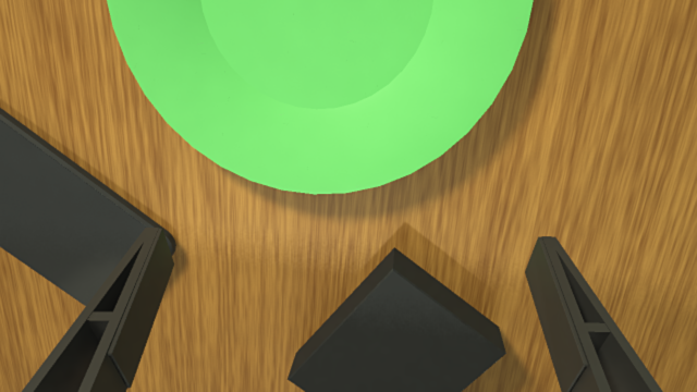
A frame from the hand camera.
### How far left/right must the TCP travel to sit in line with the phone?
left: 0.169 m

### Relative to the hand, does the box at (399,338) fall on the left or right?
right

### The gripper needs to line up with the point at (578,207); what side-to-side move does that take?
right: 0.119 m

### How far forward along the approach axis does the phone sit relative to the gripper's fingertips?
0.132 m

